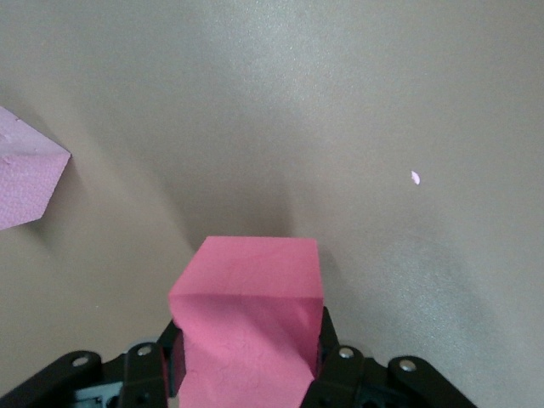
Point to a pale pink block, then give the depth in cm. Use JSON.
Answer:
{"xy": [25, 182], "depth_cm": 21.1}

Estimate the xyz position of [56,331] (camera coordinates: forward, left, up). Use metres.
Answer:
(0.266, 0.178, -0.101)

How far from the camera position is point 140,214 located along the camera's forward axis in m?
0.235

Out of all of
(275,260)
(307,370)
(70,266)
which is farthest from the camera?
(70,266)

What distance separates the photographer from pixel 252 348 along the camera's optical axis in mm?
128

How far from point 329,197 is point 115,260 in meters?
0.165

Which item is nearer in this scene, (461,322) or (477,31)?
(477,31)

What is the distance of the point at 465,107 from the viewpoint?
19.2 centimetres

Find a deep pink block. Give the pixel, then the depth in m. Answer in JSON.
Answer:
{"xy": [247, 315], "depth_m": 0.125}

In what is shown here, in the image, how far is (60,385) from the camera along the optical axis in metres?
0.094

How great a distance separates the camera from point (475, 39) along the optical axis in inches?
7.26

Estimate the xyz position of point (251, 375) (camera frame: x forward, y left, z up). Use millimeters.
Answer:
(131, 9, -67)

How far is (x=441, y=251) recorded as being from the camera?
21.0 cm

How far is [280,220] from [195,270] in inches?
3.46

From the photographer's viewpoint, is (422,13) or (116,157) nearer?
(422,13)

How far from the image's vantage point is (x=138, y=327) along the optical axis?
0.254 meters

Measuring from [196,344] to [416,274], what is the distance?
0.151m

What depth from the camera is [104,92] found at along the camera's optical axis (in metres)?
0.222

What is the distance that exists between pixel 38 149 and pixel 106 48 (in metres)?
0.080
